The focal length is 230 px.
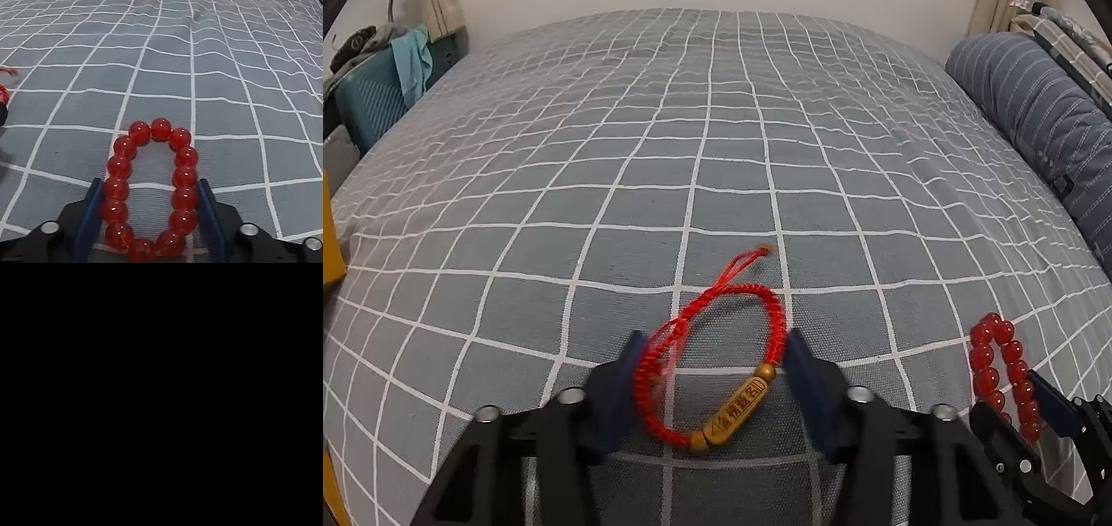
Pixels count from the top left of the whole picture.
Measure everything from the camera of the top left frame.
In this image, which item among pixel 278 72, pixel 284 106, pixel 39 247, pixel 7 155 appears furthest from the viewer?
pixel 278 72

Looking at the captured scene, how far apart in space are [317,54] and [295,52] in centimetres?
6.1

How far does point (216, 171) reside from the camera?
0.13m

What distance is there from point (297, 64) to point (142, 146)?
0.798ft

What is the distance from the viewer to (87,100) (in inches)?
6.29

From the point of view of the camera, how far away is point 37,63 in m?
0.19

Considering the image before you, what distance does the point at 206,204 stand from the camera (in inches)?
3.65

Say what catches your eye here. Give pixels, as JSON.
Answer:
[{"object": "bead bracelet", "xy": [152, 192]}]

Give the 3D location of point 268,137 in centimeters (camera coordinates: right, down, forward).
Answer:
(7.7, 0.4, 15.2)

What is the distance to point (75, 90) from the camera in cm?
16.6

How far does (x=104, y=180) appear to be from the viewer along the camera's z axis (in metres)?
0.12

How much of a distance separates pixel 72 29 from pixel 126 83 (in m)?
0.14

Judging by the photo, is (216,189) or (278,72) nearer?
(216,189)

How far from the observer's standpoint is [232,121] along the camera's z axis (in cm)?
15.9

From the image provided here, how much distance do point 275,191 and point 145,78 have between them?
0.427 ft

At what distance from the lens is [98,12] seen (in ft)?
0.96

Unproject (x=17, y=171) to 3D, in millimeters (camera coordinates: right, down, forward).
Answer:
(-85, 24, 113)

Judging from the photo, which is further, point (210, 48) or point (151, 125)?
point (210, 48)
